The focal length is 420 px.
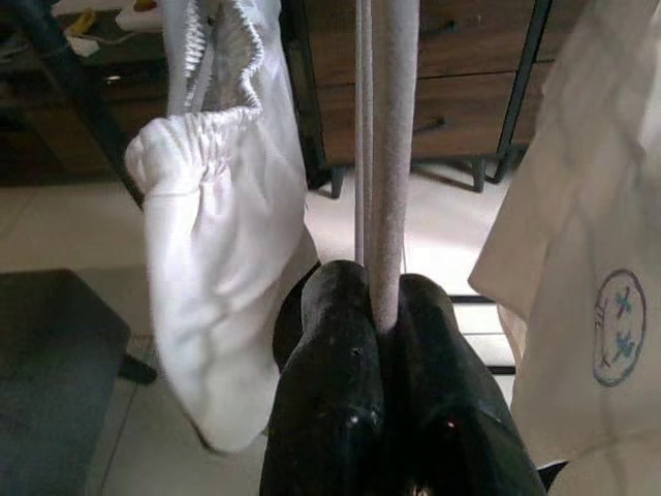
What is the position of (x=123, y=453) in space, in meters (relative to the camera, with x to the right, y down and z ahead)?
(-0.358, 0.351, 0.715)

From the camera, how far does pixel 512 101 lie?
2.720ft

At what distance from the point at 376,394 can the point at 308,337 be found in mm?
15

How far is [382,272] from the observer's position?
68mm

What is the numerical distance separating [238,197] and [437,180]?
85.4 cm

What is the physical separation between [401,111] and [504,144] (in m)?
0.922

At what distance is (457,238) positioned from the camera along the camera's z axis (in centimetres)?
90.1

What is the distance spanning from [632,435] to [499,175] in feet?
2.668

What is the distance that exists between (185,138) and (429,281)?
138 millimetres

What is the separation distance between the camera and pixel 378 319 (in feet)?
0.235

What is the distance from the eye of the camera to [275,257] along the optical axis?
0.866 feet

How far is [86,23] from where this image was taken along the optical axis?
884mm

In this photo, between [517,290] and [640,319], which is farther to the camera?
[517,290]

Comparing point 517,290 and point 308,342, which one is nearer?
point 308,342

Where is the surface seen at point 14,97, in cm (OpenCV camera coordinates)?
(-63.2, -30.6, 82.7)

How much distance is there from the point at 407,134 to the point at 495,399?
42 mm

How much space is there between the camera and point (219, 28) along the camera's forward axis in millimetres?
223

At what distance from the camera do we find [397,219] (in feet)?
0.209

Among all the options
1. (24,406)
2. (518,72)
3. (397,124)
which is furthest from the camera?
(518,72)

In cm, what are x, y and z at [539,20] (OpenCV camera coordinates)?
(36.7, -40.4, 71.9)

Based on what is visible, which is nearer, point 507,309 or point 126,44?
point 507,309

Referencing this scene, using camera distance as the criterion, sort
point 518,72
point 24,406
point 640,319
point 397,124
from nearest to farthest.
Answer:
point 397,124, point 640,319, point 24,406, point 518,72

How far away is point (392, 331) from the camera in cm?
7.3
